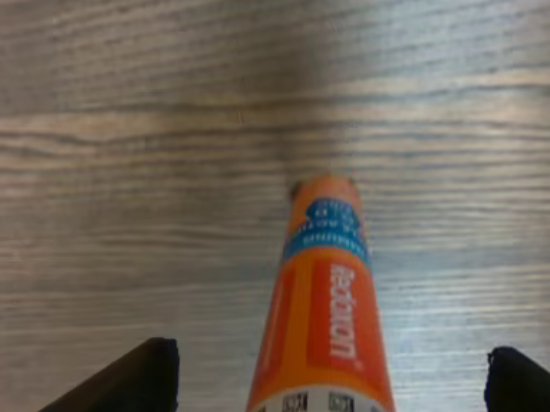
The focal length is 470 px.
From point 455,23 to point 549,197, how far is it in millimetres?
81

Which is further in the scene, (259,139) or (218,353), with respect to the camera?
(218,353)

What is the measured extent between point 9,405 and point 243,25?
0.222 meters

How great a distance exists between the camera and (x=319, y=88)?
17.8 centimetres

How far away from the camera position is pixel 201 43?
179 mm

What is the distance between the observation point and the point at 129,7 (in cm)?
17.9

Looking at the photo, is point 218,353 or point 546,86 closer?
point 546,86

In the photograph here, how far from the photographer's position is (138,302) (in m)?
0.222

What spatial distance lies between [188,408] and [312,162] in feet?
0.463

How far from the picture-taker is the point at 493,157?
0.177 m

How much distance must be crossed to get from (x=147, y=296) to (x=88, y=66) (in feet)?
0.332

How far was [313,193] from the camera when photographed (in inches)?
6.93

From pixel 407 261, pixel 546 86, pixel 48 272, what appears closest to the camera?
pixel 546 86

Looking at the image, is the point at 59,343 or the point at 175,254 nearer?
the point at 175,254

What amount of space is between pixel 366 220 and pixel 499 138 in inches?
2.46

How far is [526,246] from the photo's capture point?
18.8 centimetres

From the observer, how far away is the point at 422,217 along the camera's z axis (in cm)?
19.0

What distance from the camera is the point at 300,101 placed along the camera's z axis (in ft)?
0.594

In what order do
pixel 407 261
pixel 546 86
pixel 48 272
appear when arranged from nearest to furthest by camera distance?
1. pixel 546 86
2. pixel 407 261
3. pixel 48 272

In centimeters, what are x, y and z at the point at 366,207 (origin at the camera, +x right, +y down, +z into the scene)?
(3.9, 0.1, 19.2)

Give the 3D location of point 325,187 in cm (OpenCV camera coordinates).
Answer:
(2.0, -0.7, 17.8)

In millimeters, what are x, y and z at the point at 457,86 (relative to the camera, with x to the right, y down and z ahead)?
(70, -46, 171)

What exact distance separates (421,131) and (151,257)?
128mm
